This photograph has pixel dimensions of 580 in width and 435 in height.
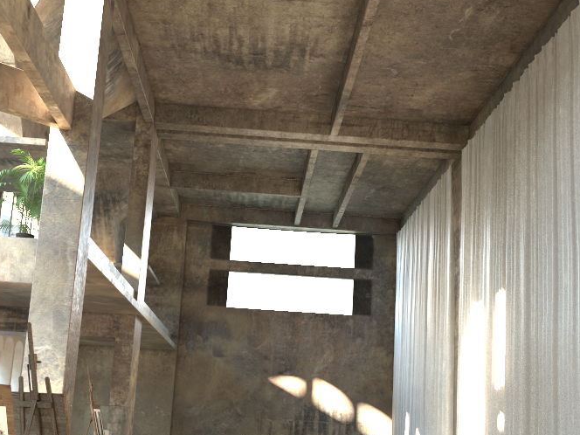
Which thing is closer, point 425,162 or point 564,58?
point 564,58

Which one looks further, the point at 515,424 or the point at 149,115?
the point at 149,115

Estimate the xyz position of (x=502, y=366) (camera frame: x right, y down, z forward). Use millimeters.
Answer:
(4302, 3010, 15346)

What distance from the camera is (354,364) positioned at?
27.9 metres

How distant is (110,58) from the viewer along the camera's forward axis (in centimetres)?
1721

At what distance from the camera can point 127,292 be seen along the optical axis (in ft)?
53.0

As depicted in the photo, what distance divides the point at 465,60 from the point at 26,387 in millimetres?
11318

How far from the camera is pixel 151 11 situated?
1575 centimetres

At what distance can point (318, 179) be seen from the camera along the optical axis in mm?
25235

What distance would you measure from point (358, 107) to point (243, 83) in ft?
9.88

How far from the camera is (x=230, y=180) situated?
2526cm

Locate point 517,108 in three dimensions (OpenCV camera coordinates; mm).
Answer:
(4650, -2200, 16039)

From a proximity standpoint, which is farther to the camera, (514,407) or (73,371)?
(514,407)

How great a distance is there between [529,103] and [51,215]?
369 inches

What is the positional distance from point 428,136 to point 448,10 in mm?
5410

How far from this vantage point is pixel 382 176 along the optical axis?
2456 cm

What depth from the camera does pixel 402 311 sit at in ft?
86.0

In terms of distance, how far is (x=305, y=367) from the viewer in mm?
27785

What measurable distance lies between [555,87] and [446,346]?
819 cm

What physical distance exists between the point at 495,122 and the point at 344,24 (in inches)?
166

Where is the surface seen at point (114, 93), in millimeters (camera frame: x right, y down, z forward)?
(-4164, -2913, 18584)

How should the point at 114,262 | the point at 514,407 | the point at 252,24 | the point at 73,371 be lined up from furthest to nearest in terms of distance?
the point at 114,262 → the point at 252,24 → the point at 514,407 → the point at 73,371

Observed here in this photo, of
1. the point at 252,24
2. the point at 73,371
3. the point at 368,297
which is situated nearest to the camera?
the point at 73,371
